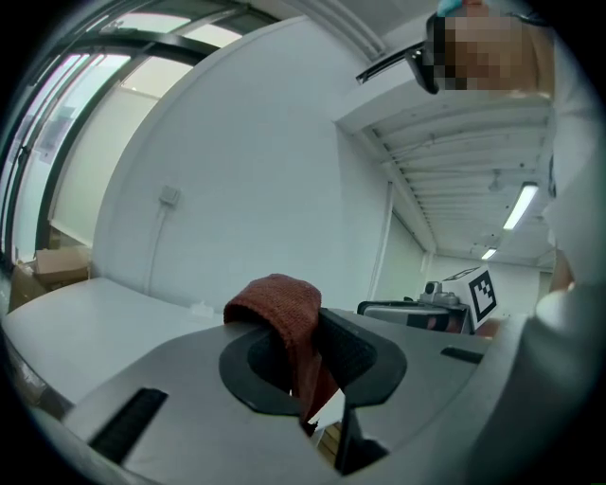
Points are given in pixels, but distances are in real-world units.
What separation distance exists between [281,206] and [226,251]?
16.62 inches

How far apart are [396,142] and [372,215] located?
918 mm

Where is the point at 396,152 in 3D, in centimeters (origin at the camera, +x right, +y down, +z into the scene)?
(110.0, -107.3, 138.5)

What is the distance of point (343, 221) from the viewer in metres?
1.221

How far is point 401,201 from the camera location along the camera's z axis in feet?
6.633

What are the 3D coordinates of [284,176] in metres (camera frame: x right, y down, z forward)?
(-0.132, -0.417, 0.875)

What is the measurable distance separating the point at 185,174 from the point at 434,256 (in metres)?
6.130

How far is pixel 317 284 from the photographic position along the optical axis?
43.47 inches

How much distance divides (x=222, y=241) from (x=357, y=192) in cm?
122.9

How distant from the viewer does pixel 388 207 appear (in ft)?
5.563

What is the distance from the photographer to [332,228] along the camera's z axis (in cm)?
115.4

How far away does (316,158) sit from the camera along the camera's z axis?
100.9 cm

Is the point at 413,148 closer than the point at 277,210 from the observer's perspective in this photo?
No

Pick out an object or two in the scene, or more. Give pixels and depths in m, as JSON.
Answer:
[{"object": "cloth", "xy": [281, 302], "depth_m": 0.085}]

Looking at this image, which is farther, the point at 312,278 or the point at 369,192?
the point at 369,192

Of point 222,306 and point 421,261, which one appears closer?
point 222,306

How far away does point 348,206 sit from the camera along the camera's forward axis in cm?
125.5

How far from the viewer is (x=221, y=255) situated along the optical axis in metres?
0.700
